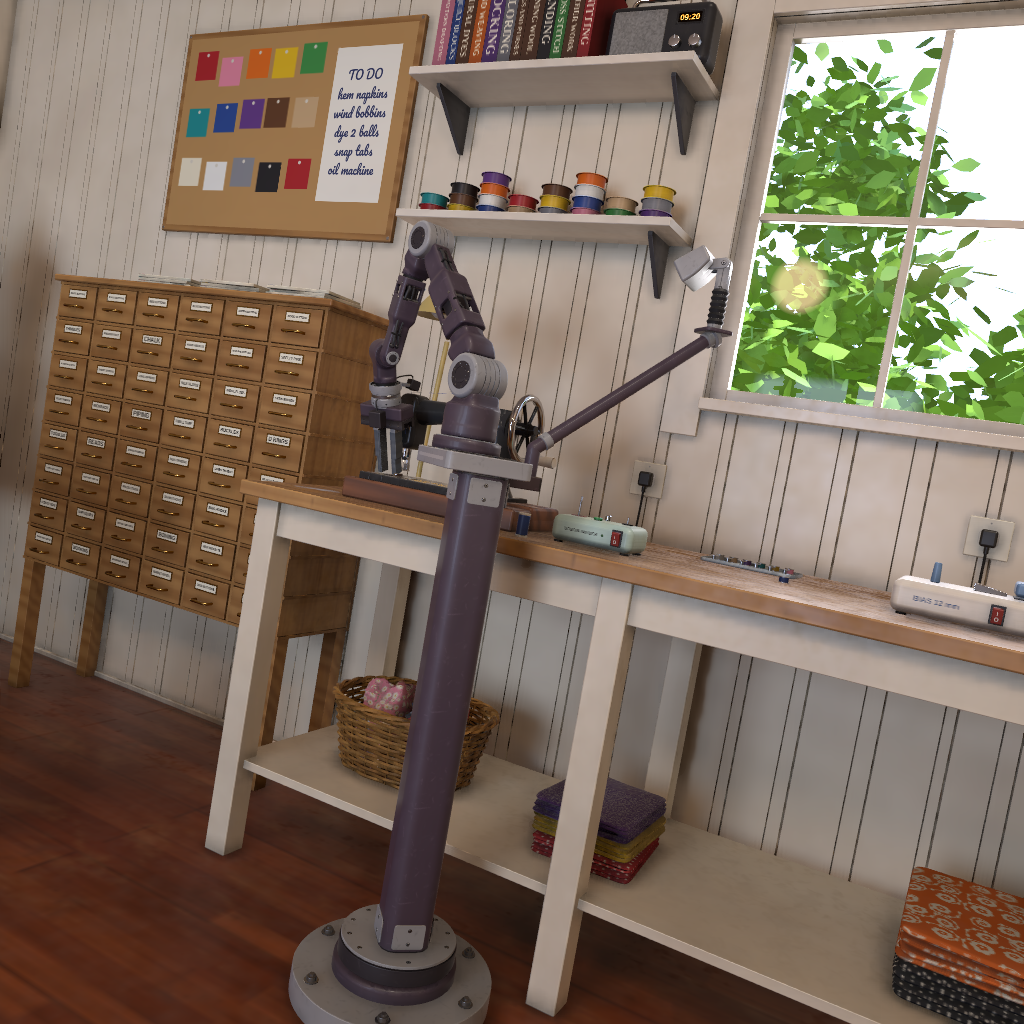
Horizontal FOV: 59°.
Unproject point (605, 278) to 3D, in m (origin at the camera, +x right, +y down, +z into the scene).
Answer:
(0.236, -0.590, 2.278)

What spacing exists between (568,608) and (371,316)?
115.3 centimetres

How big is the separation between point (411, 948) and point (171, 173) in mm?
2535

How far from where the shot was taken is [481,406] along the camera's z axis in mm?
1625

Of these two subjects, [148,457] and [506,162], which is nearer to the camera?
[506,162]

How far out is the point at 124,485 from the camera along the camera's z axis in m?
2.62

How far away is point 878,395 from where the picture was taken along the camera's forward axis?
6.599 feet

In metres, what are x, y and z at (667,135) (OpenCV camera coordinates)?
(0.382, -0.925, 2.214)

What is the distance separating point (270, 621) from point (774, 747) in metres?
1.18

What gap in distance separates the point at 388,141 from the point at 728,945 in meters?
2.20

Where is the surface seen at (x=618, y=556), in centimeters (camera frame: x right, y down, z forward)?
(19.8, 8.3, 167.9)

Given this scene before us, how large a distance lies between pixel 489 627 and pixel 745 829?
804 millimetres

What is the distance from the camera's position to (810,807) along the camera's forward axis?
6.627ft

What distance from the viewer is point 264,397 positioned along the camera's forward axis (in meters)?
2.39

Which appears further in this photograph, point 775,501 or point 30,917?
point 775,501

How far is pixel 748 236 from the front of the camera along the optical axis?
7.052ft

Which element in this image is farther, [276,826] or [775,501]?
[276,826]

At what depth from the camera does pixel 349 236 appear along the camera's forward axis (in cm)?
263.2

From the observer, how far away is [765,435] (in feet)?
6.84

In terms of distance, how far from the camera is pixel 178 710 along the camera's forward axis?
2.90m

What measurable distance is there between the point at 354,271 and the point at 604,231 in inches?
32.77

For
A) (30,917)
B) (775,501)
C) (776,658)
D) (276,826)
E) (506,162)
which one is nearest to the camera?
(776,658)

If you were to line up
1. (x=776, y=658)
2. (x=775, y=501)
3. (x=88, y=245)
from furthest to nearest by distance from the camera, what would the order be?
(x=88, y=245) → (x=775, y=501) → (x=776, y=658)
